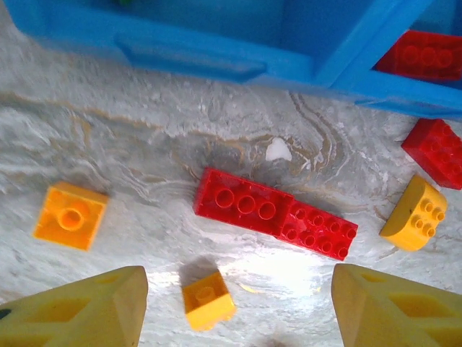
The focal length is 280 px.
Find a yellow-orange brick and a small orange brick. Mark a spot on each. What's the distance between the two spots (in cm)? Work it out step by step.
Yellow-orange brick: pixel (413, 214), depth ≈ 23.6 cm
Small orange brick: pixel (207, 299), depth ≈ 19.0 cm
Offset across the image ≈ 17.6 cm
Depth offset = 23.6 - 19.0 = 4.6 cm
Total distance = sqrt(offset across the image^2 + depth offset^2) = sqrt(17.6^2 + 4.6^2) = 18.2 cm
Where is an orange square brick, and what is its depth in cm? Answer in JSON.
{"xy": [71, 214], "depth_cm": 16.8}
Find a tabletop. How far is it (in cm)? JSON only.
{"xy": [145, 144], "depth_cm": 19.1}
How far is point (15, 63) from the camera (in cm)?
16.5
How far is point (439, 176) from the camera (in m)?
0.246
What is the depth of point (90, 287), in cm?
7.4
